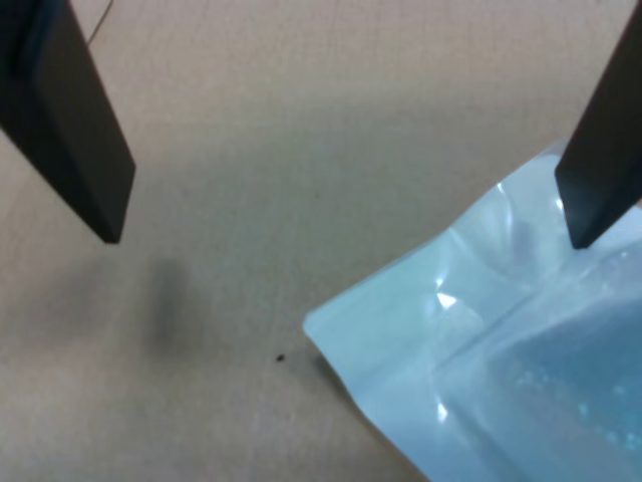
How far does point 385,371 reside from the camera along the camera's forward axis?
112 mm

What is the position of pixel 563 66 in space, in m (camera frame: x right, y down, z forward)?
(0.063, -0.046, 0.165)

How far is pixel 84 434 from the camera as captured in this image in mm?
113

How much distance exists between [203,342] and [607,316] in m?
0.08

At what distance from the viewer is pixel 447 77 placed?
0.542 feet

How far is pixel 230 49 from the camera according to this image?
0.18 m

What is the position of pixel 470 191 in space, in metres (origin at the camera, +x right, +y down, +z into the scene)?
(0.033, -0.011, 0.141)

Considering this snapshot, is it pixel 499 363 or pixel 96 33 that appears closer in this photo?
pixel 499 363

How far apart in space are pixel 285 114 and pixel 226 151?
0.02m

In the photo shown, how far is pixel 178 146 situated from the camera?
15.6 cm

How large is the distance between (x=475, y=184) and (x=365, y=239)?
0.097 feet

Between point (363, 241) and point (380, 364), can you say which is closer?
point (380, 364)

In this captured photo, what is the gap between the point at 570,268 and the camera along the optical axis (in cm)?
12.2

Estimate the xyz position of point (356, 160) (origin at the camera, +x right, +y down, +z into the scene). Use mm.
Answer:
(8, -19, 149)

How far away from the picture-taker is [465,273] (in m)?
0.12

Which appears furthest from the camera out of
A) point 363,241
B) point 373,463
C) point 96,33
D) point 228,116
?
point 96,33

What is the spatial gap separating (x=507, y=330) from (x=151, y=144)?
0.10 m

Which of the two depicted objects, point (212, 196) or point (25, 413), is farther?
point (212, 196)

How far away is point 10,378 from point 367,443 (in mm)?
69

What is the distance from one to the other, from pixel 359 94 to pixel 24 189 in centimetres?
8.6

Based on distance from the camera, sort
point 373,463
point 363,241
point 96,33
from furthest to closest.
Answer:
point 96,33 > point 363,241 > point 373,463

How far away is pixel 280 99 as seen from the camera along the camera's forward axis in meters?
0.16

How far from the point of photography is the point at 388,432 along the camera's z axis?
0.11 meters
